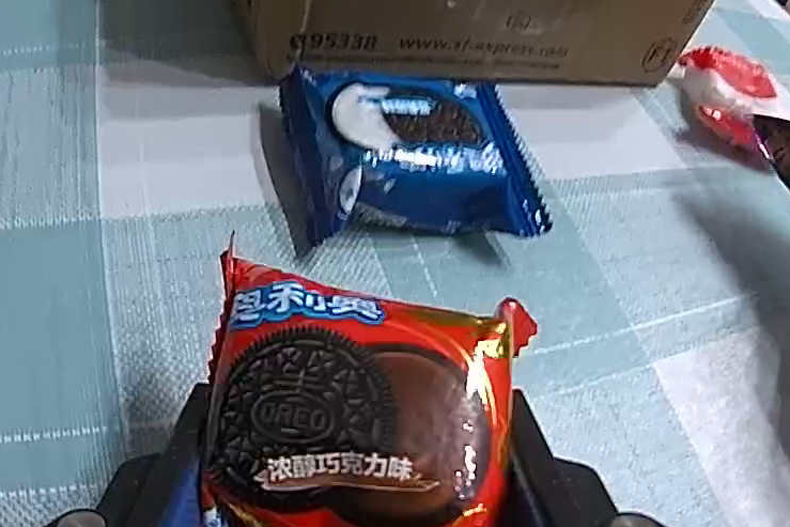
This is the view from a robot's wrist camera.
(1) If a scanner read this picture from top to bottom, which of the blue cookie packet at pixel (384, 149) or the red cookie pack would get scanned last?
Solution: the red cookie pack
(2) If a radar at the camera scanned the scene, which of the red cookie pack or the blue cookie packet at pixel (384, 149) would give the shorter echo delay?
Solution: the red cookie pack
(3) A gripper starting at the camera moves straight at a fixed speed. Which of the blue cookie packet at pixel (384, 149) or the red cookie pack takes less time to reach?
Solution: the red cookie pack
